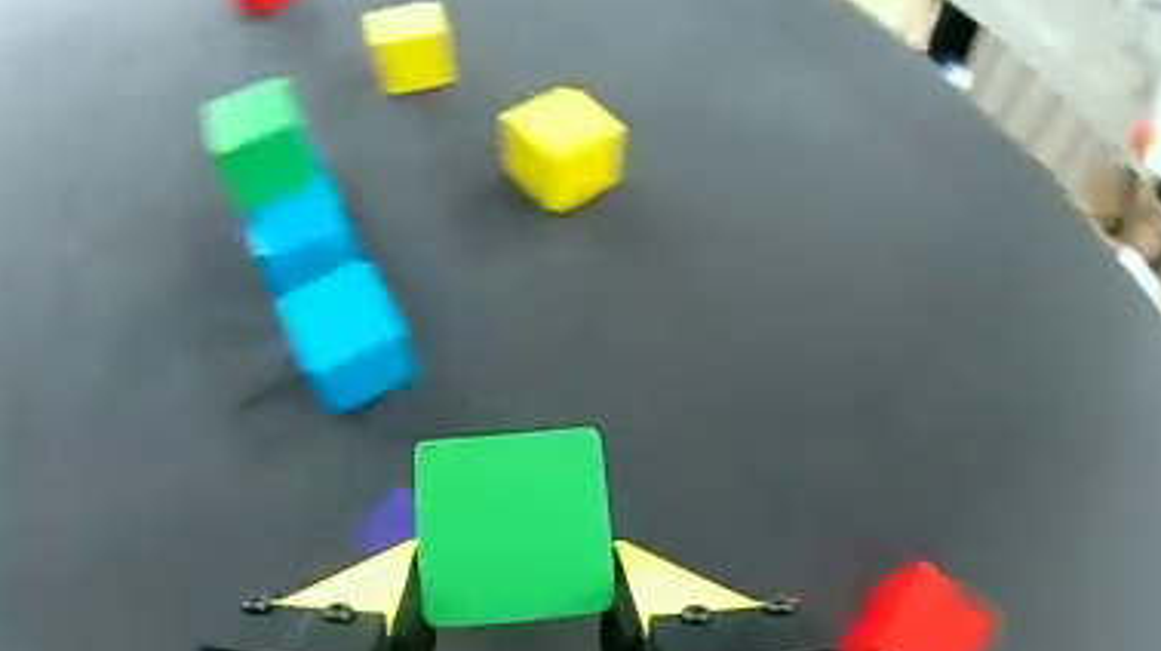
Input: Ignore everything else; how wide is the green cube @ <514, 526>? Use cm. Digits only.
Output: 3.1
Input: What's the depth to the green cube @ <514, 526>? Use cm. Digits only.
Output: 10.0
